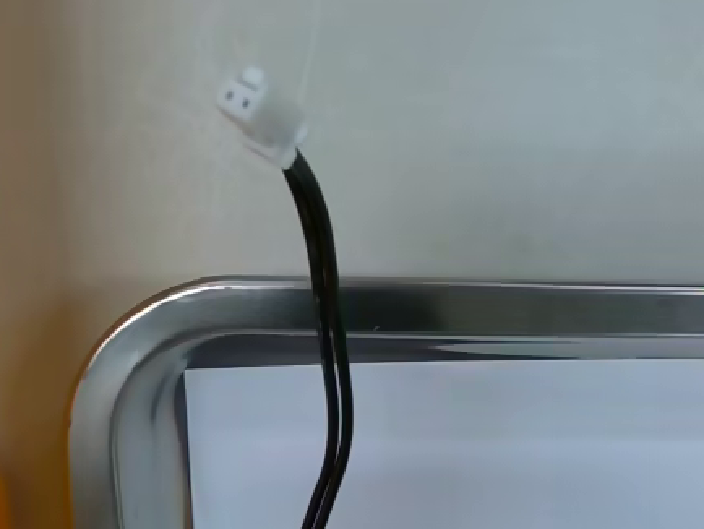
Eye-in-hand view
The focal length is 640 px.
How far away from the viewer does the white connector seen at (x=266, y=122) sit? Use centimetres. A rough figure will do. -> 15 centimetres
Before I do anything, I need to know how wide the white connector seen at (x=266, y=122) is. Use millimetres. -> 13 millimetres
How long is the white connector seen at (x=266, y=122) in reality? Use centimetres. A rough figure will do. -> 2 centimetres
